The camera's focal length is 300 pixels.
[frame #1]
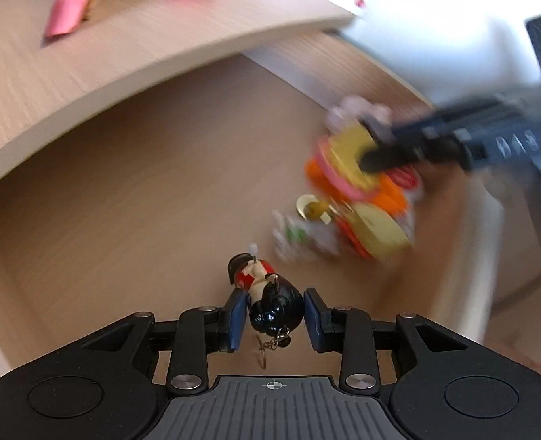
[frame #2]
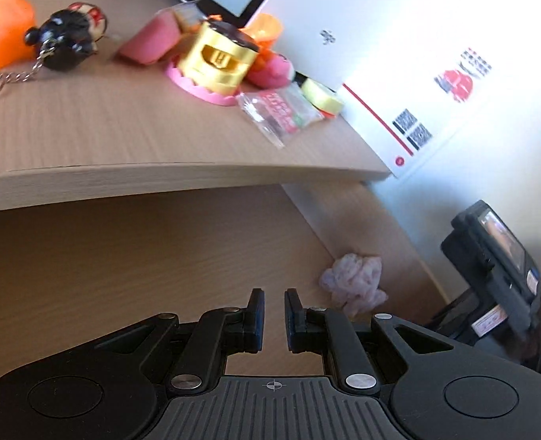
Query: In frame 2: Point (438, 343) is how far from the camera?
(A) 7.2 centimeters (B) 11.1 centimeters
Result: (A)
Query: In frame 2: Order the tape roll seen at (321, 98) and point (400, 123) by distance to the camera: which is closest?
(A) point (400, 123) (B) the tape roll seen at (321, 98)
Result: (B)
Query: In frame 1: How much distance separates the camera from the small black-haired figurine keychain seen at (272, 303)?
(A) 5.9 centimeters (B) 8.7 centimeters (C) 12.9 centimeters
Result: (C)
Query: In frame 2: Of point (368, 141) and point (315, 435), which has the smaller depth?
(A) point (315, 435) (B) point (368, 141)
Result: (A)
